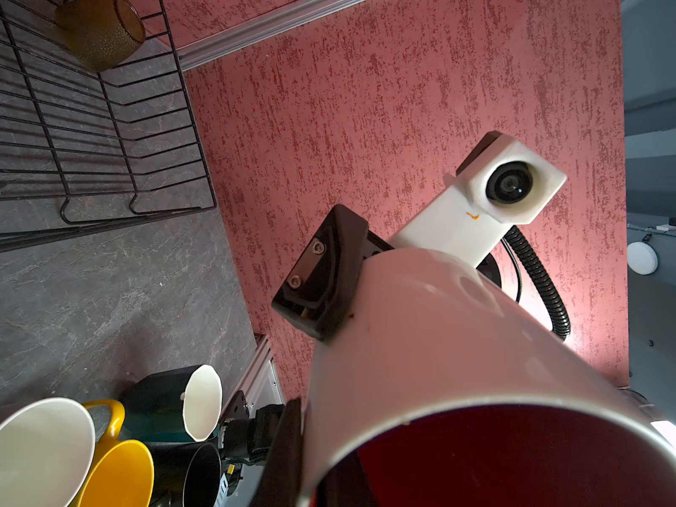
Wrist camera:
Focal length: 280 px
Estimate how far from the lens the spot at (326, 193) is. Answer in meters. No need to be exact.
0.75
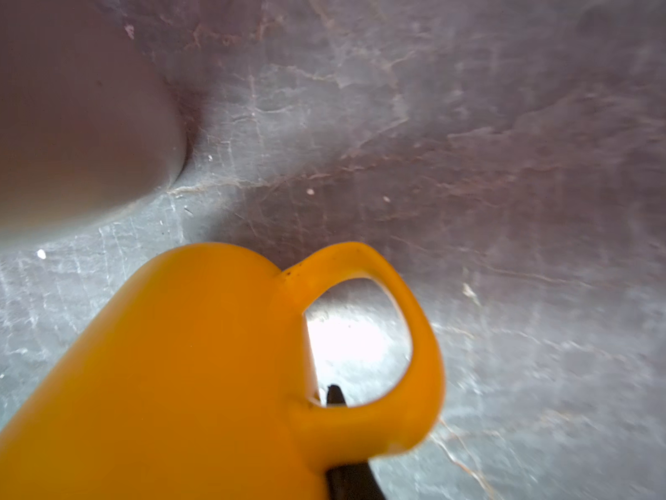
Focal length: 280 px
Estimate how far from the lens the spot at (633, 475) is. Answer in meters. No need to be exact.
0.17
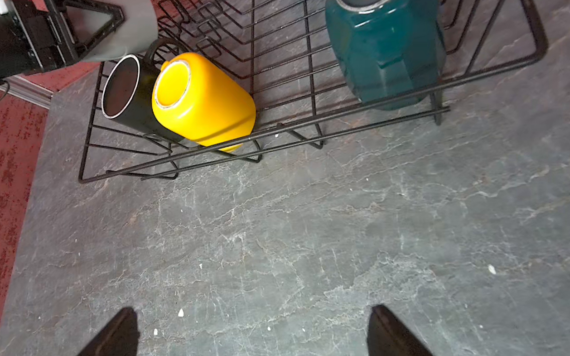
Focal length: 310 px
Estimate how far from the lens the spot at (554, 149) is. Answer in meters. No need to be exact.
0.26
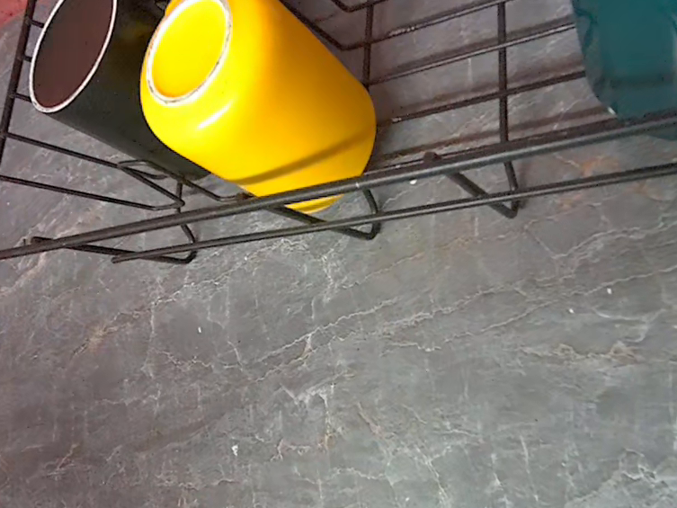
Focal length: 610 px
Estimate how far from the lens the spot at (96, 332) is. Answer in meters. No need to be exact.
0.46
